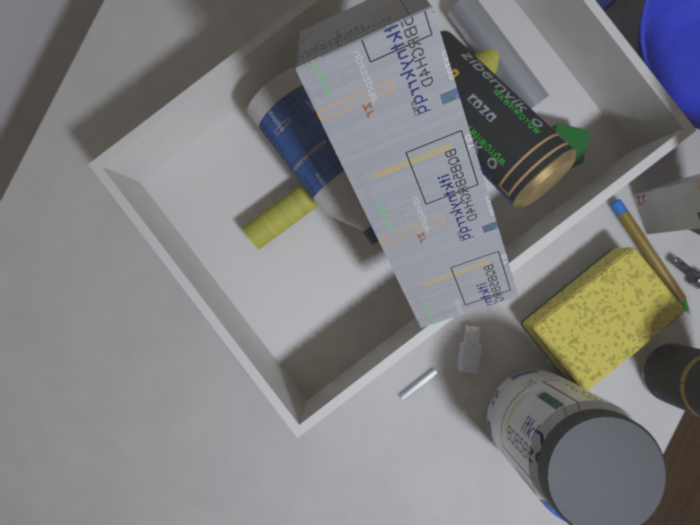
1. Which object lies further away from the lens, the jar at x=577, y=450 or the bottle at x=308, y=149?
From the camera's viewpoint, the farther of the jar at x=577, y=450 and the bottle at x=308, y=149 is the bottle.
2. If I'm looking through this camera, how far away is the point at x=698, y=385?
The distance from the camera to the point at x=698, y=385 is 15.2 inches.
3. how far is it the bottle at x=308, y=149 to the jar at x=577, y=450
The distance of the bottle at x=308, y=149 from the jar at x=577, y=450 is about 10.8 inches.
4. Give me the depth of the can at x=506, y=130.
By my estimate, the can at x=506, y=130 is 13.3 inches from the camera.
